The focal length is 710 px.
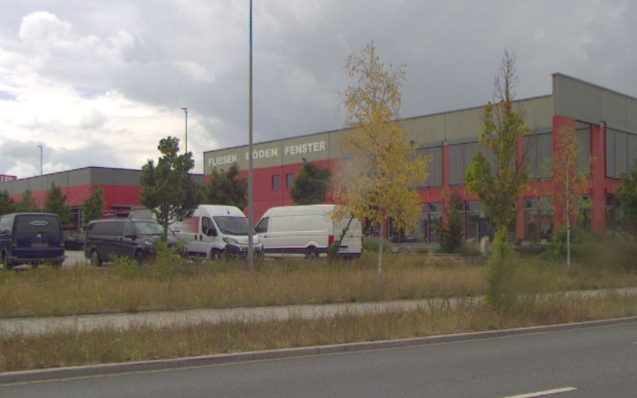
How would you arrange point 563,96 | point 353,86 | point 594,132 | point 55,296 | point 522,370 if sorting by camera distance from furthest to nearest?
1. point 594,132
2. point 563,96
3. point 353,86
4. point 55,296
5. point 522,370

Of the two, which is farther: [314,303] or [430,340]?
[314,303]

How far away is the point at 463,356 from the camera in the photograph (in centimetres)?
949

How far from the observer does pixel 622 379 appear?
7924 mm

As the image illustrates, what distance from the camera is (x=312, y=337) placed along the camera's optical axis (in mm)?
10791

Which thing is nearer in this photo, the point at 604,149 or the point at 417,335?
the point at 417,335

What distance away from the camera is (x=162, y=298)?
15.6 meters

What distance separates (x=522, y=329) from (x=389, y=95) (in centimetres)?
1045

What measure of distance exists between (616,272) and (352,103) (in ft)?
50.6

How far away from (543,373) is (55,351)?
239 inches

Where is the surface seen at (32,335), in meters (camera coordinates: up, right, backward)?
(-1.91, -4.19, -10.07)

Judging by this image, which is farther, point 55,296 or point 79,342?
point 55,296

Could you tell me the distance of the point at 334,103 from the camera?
74.5 ft

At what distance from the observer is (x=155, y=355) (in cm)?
896

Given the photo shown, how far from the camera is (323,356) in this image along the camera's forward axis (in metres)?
9.45

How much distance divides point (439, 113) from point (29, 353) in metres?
54.4

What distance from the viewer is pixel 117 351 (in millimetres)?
9076

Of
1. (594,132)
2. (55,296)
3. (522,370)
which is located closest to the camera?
(522,370)

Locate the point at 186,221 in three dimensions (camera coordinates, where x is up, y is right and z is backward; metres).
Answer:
(-0.89, -5.51, -28.98)

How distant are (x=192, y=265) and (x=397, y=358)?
597 inches

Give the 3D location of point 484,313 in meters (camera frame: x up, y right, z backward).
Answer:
(-2.07, 3.10, -13.45)

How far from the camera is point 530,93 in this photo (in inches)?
2154

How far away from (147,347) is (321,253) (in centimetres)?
2023
